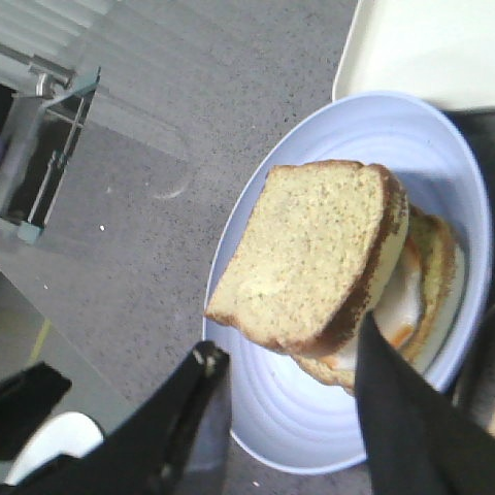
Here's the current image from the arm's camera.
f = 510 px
> So in this frame, is the gripper off to the left or the right of the bread at pixel (310, 265)?
left
> If the gripper moves 30 centimetres straight forward, do its fingertips undershoot the position level with the plate at pixel (295, 423)? Write 1 for yes and 0 for no.
0
> what's the camera-frame offset from the bread at pixel (310, 265) to the plate at pixel (295, 423) (left/right, up/down, forward/back)?
left: 0.6 centimetres, then down: 9.6 centimetres, then forward: 4.9 centimetres
